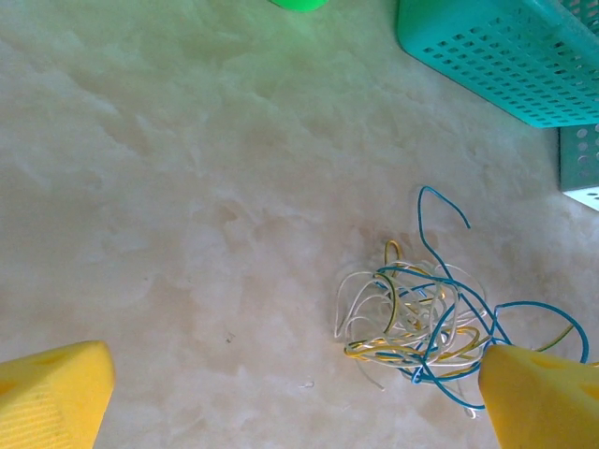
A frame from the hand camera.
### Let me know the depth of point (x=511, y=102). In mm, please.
321 millimeters

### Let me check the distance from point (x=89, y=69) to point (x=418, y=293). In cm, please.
24.2 centimeters

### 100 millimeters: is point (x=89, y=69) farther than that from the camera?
Yes

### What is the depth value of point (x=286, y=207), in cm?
22.3 centimeters

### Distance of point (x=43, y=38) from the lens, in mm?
172 millimeters

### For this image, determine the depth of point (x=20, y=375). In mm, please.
73 millimeters

